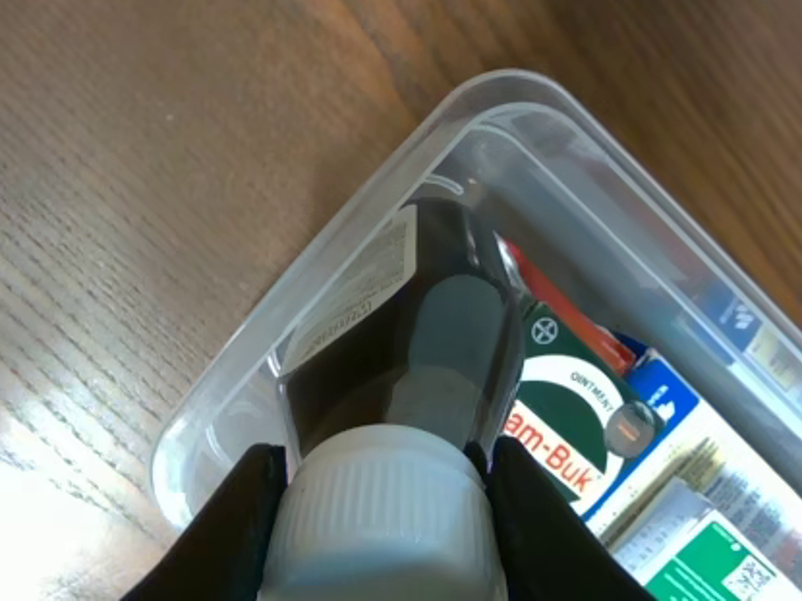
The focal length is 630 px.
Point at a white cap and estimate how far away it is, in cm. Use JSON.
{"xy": [385, 532], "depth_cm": 6.8}
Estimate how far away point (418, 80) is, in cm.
23.1
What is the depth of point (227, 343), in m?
0.235
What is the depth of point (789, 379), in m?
0.273
